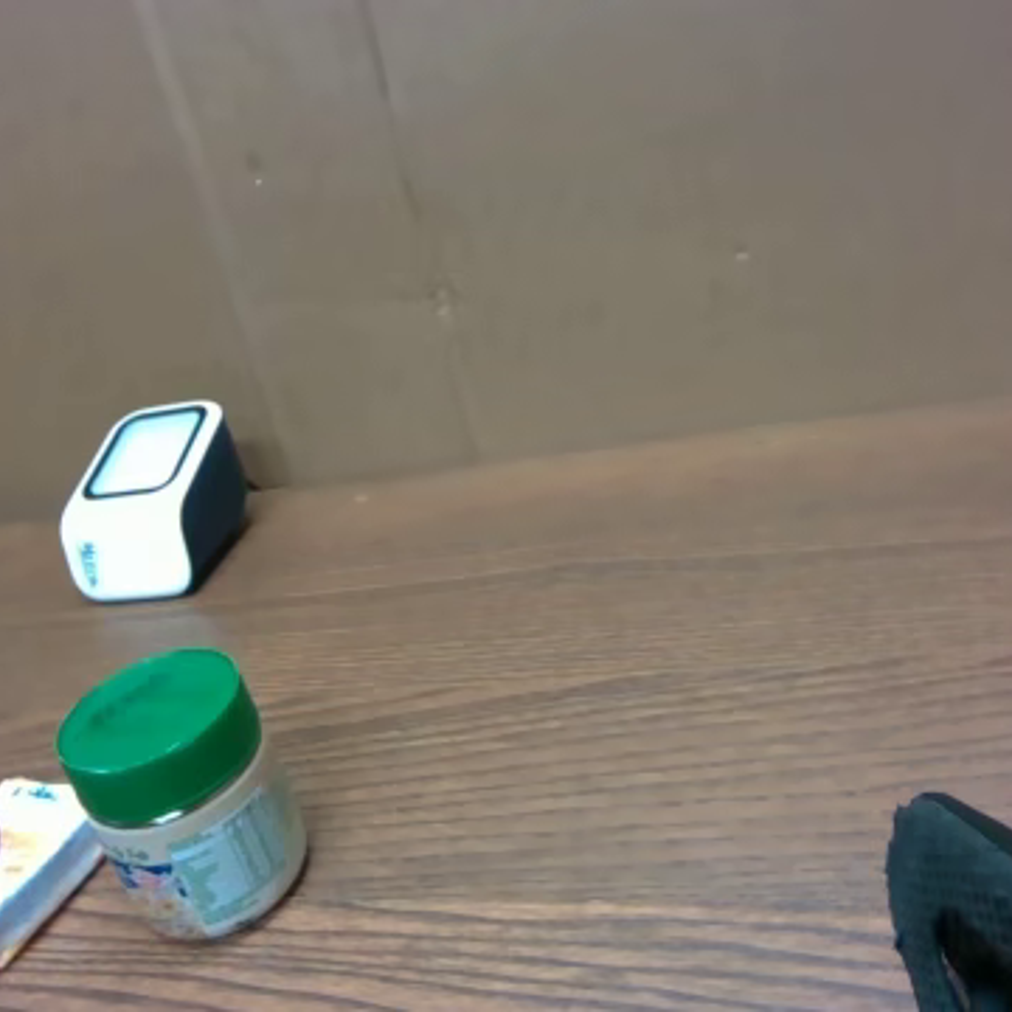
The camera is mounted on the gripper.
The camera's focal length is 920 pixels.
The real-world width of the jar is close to 2.4in.
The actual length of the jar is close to 4.0in.
